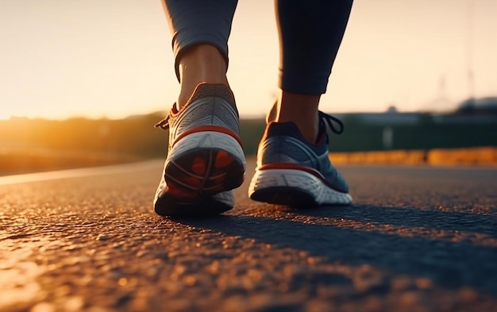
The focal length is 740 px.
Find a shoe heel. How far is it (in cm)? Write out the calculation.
Position in the image: (205, 165)
Edge pixels: (164, 176), (243, 154)
Apparent size = √((243 − 164)² + (176 − 154)²) = 82 px
True size ≈ 8.8 cm
Depth = focal length × true size / apparent size = 740 × 8.8 / 82 = 79.4 cm
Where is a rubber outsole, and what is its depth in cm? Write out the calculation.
Position in the image: (294, 189)
Edge pixels: (251, 182), (351, 198)
Apparent size = √((351 − 251)² + (198 − 182)²) = 101 px
True size ≈ 12.5 cm
Depth = focal length × true size / apparent size = 740 × 12.5 / 101 = 91.6 cm
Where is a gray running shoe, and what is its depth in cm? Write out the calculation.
Position in the image: (202, 155)
Edge pixels: (189, 215), (216, 85)
Apparent size = √((216 − 189)² + (215 − 85)²) = 133 px
True size ≈ 14.6 cm
Depth = focal length × true size / apparent size = 740 × 14.6 / 133 = 81.2 cm
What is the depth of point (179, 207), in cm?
82.3
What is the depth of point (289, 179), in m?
0.91
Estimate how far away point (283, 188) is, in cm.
89.8
